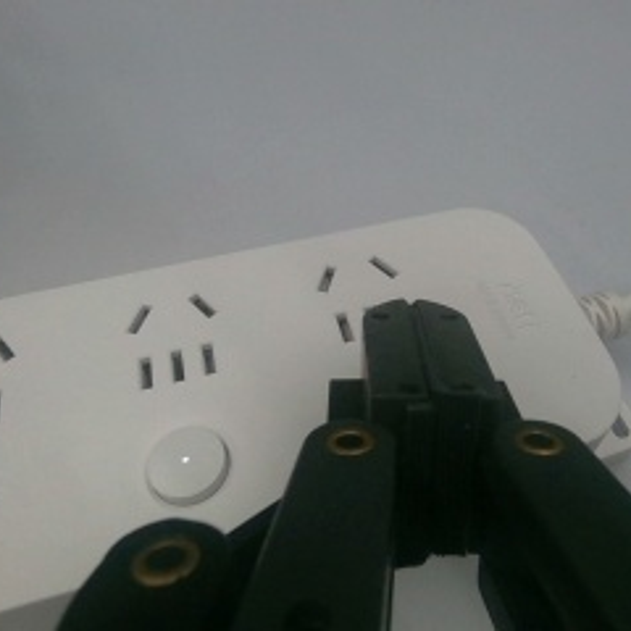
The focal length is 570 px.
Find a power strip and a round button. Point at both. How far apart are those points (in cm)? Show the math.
Power strip: at (27, 424), depth ≈ 11.0 cm
Round button: at (187, 458), depth ≈ 10.4 cm
Offset across the image ≈ 3.3 cm
Depth offset = 11.0 − 10.4 = 0.6 cm
Straight-line distance = √(offset across the image² + depth offset²) = √(3.3² + 0.6²) = 3.4 cm
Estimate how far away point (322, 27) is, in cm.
26.7
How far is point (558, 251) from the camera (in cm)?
18.2
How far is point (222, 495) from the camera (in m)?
0.10
